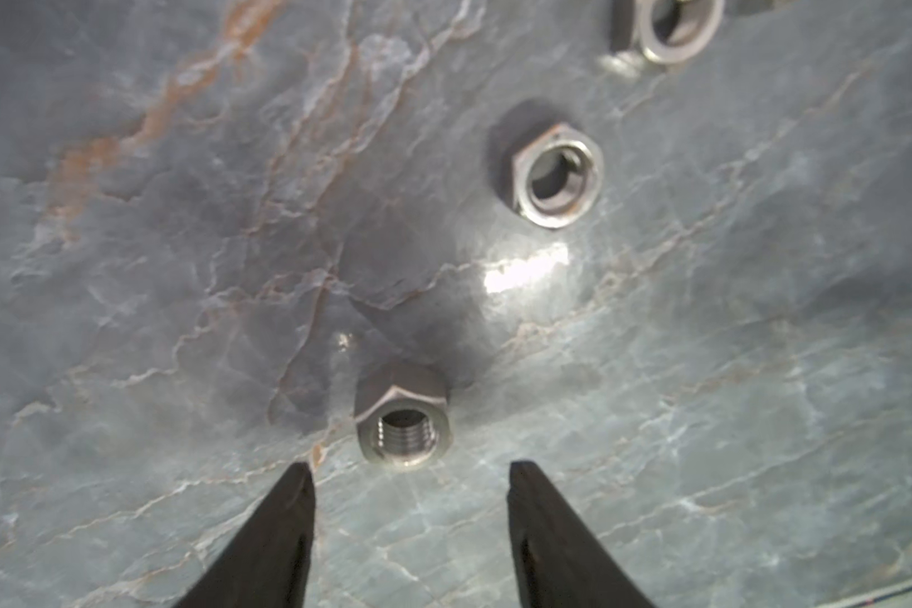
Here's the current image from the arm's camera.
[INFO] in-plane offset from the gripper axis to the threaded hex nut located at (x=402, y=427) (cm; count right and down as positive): [-0.1, -0.2]
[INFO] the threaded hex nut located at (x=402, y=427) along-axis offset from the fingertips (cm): 1.4
